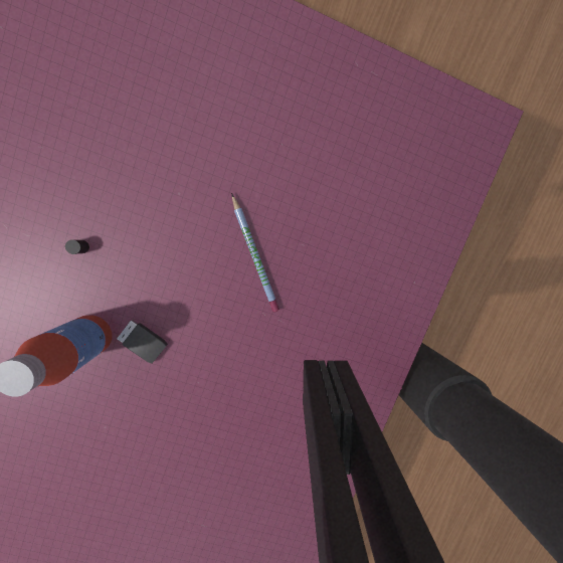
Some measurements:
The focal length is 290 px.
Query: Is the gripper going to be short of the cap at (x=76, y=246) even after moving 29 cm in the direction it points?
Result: no
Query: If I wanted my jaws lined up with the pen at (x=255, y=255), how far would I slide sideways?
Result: left: 48 mm
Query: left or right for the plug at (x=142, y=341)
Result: left
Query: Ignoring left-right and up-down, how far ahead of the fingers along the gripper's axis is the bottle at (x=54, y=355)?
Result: 129 mm
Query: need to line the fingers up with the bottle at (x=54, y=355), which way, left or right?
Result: left
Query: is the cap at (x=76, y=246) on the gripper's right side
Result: no
